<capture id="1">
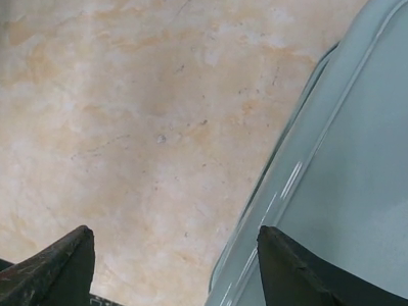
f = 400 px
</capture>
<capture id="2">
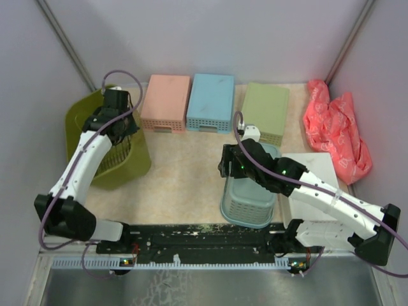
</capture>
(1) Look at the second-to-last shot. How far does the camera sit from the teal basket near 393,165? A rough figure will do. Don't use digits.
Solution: fifteen centimetres
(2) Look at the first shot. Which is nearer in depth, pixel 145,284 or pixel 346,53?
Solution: pixel 346,53
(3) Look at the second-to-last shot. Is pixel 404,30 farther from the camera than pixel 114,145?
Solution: nope
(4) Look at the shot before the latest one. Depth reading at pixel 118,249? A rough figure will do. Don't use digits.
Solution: thirty-eight centimetres
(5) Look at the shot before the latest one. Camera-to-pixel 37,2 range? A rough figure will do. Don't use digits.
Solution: forty-one centimetres
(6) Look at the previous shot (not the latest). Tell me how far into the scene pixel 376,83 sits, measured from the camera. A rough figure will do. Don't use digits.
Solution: sixteen centimetres
